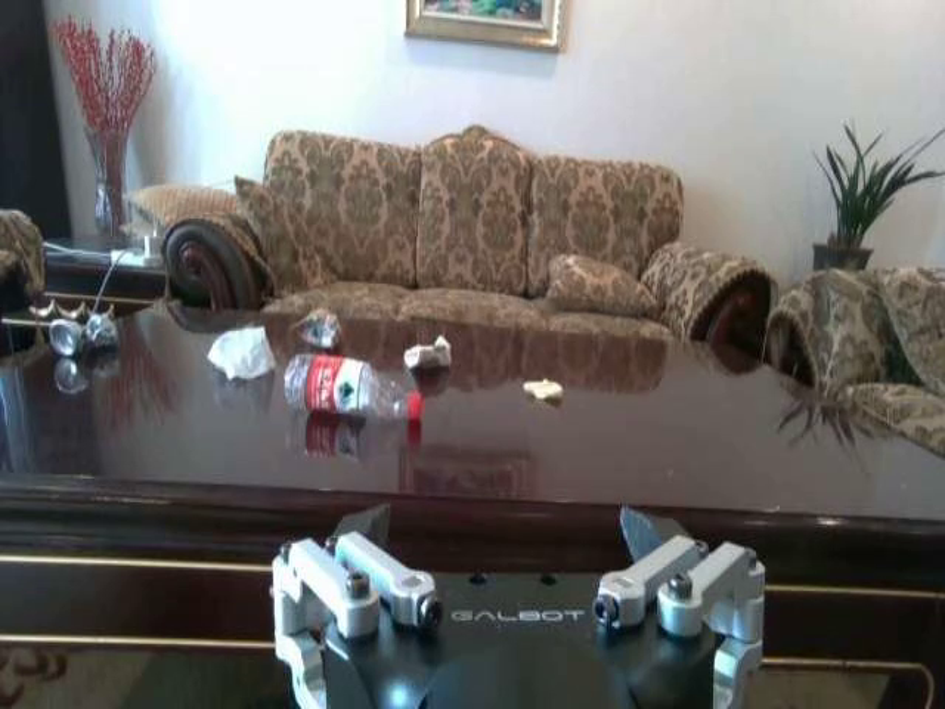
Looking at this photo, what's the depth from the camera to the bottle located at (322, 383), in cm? Its depth is about 75.1cm.
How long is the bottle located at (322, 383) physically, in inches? Around 8.4in, longest side.
